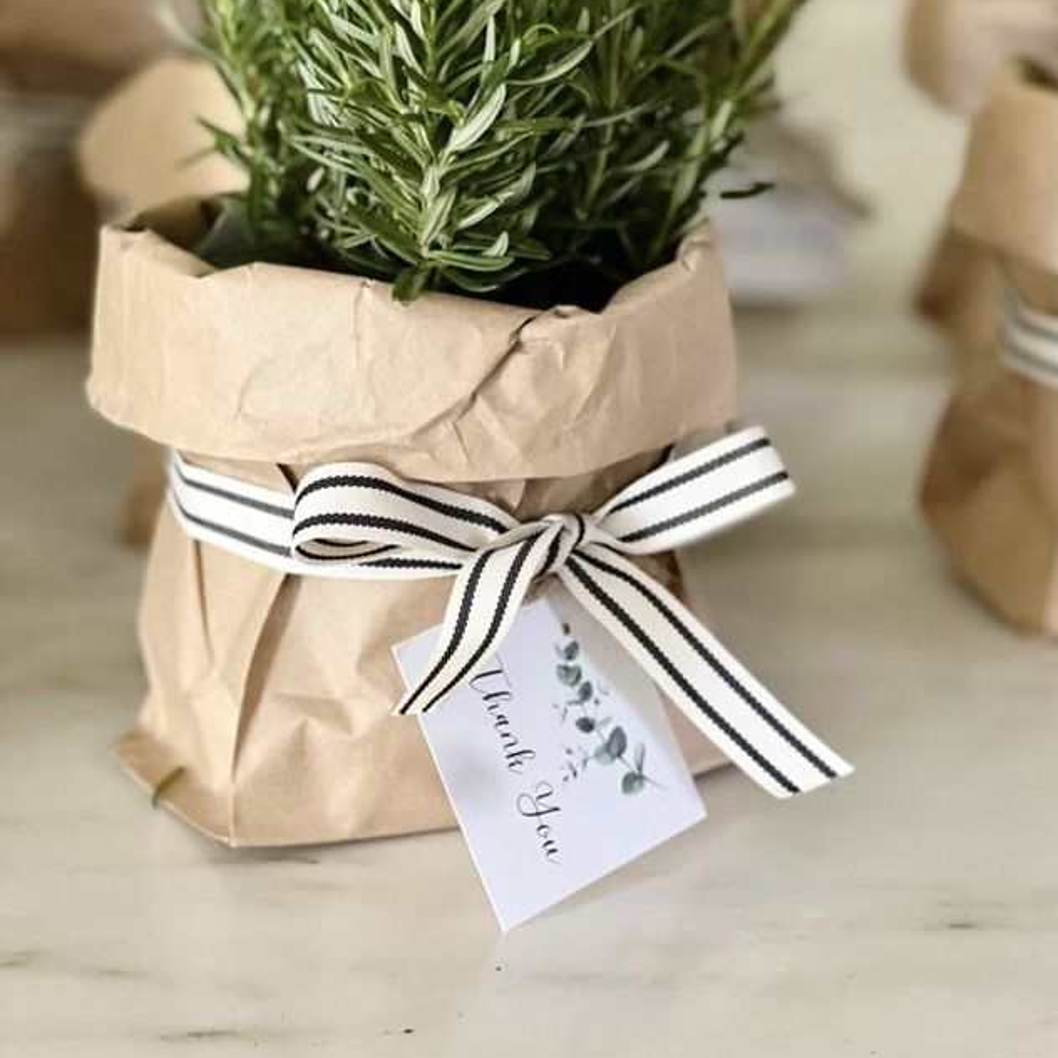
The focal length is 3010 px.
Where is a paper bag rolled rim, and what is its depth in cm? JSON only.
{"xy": [400, 364], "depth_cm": 58.3}
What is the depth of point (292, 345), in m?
0.585
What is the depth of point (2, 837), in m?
0.627
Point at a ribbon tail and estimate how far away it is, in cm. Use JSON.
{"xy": [702, 675], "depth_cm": 61.6}
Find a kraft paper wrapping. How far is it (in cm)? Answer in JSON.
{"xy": [390, 405], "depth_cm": 58.5}
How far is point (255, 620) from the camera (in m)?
0.613
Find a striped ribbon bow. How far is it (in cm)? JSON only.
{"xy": [526, 554], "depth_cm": 59.6}
